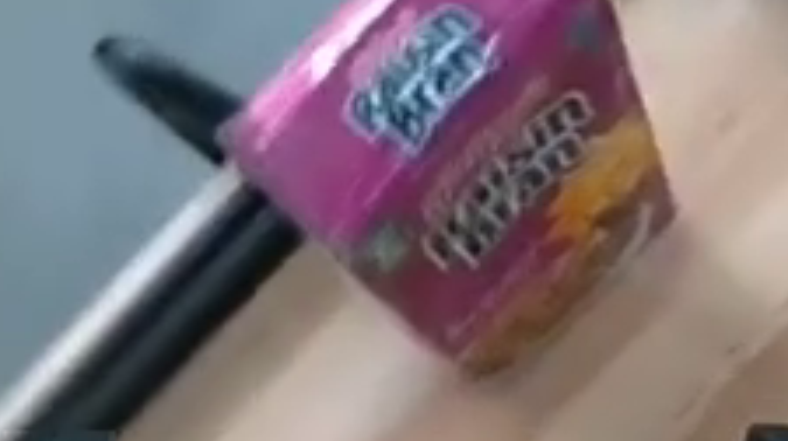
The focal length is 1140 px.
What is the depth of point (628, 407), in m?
0.307
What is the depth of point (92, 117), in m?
1.591
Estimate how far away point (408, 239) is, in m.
0.230
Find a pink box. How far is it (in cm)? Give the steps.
Pixel: (471, 134)
Opposite edges: (348, 272), (612, 1)
Apparent span = √((612 − 348)² + (272 − 1)²) = 378 px
True span ≈ 7.4 cm
Depth = focal length × true span / apparent span = 1140 × 7.4 / 378 = 22.3 cm
